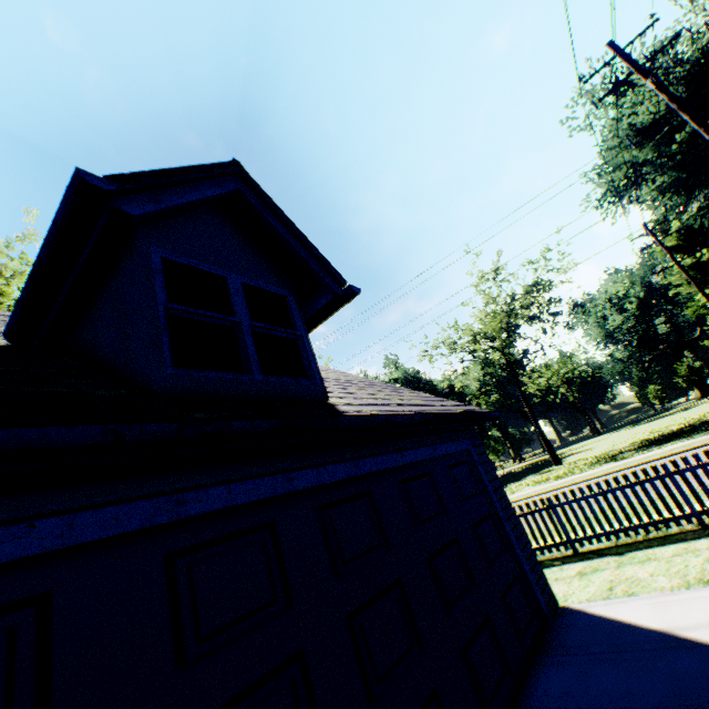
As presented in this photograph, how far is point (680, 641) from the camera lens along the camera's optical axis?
161 inches

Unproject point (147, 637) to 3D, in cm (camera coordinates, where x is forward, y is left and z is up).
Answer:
(203, 118, -162)

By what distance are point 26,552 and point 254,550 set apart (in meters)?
1.38

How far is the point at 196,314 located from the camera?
372 cm

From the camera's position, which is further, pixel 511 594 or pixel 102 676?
pixel 511 594

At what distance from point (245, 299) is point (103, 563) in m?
2.98

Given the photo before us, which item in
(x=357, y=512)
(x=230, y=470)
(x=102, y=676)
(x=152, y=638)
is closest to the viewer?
(x=102, y=676)

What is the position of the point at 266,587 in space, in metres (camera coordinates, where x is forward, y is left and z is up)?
(2.66, 0.66, -1.75)

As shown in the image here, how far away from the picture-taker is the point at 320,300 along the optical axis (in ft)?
17.4

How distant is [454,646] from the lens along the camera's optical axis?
12.5 ft

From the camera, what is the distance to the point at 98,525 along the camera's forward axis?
208 cm

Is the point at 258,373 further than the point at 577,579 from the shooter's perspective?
No

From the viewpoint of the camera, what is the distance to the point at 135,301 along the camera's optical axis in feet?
11.5

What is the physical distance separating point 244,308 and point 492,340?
4129 cm

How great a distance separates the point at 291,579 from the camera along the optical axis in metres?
2.84

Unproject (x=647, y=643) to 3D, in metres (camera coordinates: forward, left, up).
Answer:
(4.27, -3.53, -3.48)

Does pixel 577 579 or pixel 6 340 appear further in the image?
pixel 577 579

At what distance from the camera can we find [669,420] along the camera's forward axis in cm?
4012

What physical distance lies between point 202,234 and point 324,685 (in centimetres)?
461

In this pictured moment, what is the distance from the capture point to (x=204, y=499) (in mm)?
2602

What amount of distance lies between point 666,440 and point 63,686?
1210 inches

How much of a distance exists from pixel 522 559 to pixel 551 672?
1655 mm

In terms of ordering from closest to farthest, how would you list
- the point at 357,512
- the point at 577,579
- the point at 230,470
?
the point at 230,470
the point at 357,512
the point at 577,579
